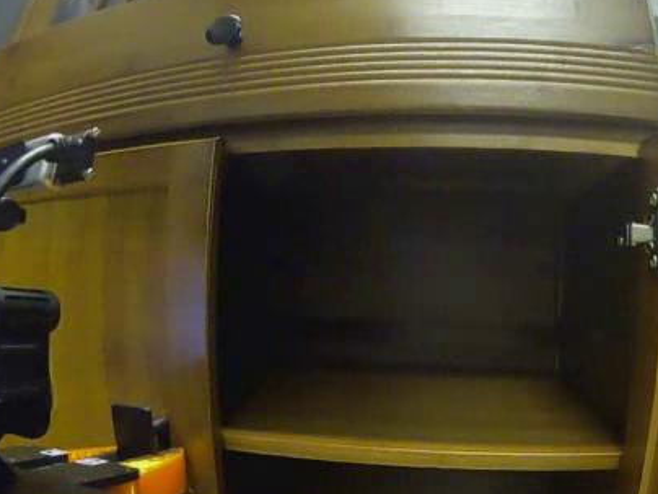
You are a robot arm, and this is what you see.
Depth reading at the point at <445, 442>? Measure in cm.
31.1
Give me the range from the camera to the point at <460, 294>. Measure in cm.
62.1
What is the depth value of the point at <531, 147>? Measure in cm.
29.8
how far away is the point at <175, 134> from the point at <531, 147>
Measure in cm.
23.9
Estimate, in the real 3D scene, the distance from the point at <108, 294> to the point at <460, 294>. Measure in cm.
41.9
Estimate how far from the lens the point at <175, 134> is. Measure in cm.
35.6
